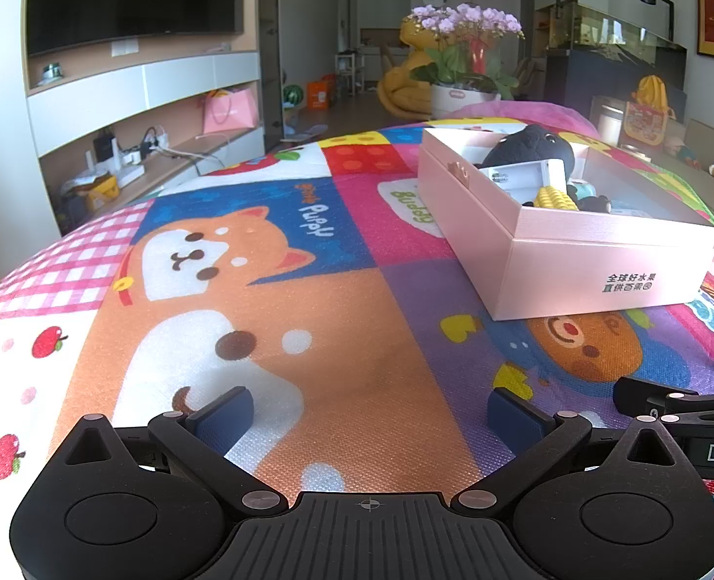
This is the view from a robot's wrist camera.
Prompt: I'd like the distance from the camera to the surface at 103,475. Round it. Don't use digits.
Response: Six centimetres

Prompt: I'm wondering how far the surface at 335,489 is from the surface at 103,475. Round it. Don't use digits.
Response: Eight centimetres

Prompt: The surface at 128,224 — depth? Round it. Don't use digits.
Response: Thirty centimetres

